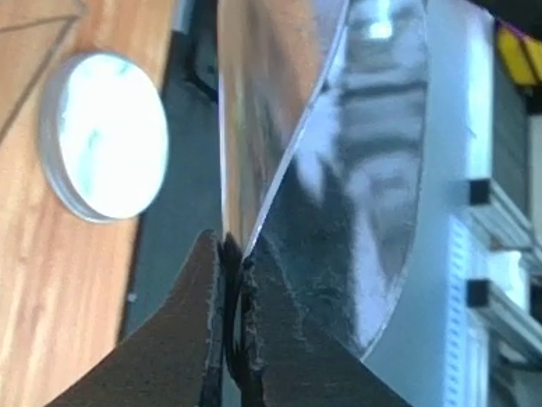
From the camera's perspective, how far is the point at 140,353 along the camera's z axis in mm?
95

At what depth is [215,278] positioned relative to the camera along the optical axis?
12.2 centimetres

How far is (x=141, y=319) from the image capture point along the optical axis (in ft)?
1.575

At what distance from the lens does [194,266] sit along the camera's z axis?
0.420ft

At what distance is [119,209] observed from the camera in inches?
17.93

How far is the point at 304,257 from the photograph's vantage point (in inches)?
5.38

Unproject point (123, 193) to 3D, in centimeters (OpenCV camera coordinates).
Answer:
(-7.6, -0.6, 45.8)

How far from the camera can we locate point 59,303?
0.429m

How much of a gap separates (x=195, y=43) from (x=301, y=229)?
416 millimetres

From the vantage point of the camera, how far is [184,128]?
0.527 metres

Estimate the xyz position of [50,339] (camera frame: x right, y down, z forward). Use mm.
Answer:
(-103, 63, 422)

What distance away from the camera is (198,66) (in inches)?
21.01

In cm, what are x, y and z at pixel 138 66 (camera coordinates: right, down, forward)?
(-7.0, -7.3, 47.2)
